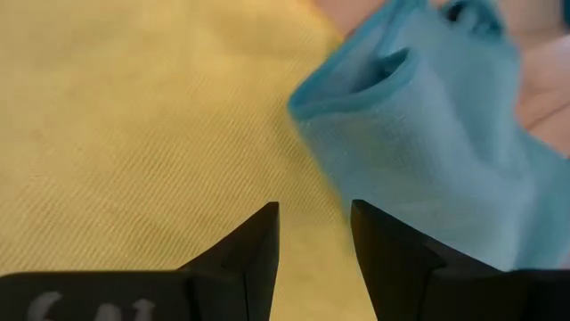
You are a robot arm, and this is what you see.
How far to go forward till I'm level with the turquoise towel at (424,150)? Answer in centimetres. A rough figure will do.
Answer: That'd be 2 centimetres.
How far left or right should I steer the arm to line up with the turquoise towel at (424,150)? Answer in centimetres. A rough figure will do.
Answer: Close to 5 centimetres to the right.
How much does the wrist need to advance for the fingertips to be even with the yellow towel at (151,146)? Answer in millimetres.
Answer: 17 millimetres or so.
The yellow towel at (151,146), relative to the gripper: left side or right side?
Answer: Should be left.
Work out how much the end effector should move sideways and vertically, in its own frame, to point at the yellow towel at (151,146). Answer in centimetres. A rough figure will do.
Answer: Go 7 centimetres to the left and 2 centimetres up.
